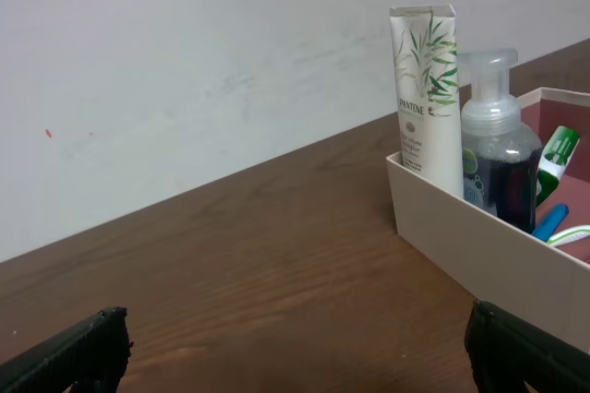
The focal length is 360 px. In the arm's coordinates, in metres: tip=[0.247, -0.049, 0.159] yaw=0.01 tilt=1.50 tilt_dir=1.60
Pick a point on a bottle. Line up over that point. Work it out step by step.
Bottle: pixel (502, 146)
Where the gripper would land: below the image
Gap right in the image ≈ 0.150 m
Gap up in the image ≈ 0.188 m
Image right, in the arm's axes = (cos(yaw), sin(yaw)) = (cos(0.01), sin(0.01)) = (1.000, 0.010)
Image up, in the arm's axes = (-sin(yaw), cos(yaw)) = (-0.010, 1.000)
Move = gap right × image right + gap up × image up = 0.150 × (1.000, 0.010) + 0.188 × (-0.010, 1.000) = (0.148, 0.190) m
Target = tip + move = (0.247, -0.049) + (0.148, 0.190) = (0.395, 0.141) m
Length of the move = √(0.148² + 0.190²) = 0.241 m
Lined up already (within 0.02 m)? 0.241 ≥ 0.02, so no
